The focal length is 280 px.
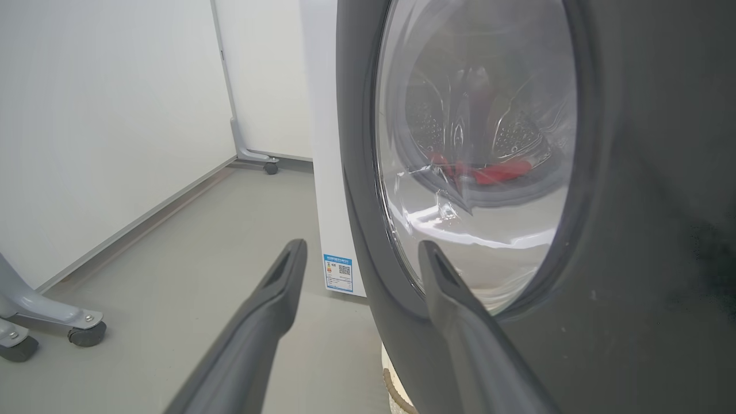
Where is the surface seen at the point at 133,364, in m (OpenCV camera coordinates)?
(-0.432, 0.303, 0.507)

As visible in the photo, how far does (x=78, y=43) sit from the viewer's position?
0.592 metres

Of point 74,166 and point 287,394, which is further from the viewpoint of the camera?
point 74,166

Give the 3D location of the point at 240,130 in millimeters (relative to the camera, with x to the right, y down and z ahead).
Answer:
(-505, -286, 1129)

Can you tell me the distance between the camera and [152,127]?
0.812m

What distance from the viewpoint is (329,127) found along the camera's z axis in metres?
0.434

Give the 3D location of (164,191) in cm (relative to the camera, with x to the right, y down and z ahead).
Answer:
(-65.6, -3.4, 90.5)

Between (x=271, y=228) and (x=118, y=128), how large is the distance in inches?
18.89

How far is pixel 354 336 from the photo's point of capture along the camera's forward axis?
1.867 ft

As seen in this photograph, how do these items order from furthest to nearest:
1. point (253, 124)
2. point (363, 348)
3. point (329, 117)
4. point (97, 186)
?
point (253, 124) → point (97, 186) → point (363, 348) → point (329, 117)

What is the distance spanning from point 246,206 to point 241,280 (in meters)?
0.337

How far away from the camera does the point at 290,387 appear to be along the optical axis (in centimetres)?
48.5

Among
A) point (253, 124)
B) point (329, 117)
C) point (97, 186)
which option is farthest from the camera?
point (253, 124)

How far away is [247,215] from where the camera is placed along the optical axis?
2.982 ft

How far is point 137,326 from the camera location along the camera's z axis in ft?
1.896

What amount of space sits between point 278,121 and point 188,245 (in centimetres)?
53.2

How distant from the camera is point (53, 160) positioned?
0.609 m

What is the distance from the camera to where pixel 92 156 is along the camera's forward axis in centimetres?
68.4

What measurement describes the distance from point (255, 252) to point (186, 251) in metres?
0.194

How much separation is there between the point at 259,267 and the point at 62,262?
51.0cm

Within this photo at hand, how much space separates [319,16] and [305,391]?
0.577m

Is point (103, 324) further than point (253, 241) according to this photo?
No

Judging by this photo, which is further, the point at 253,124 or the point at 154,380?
the point at 253,124
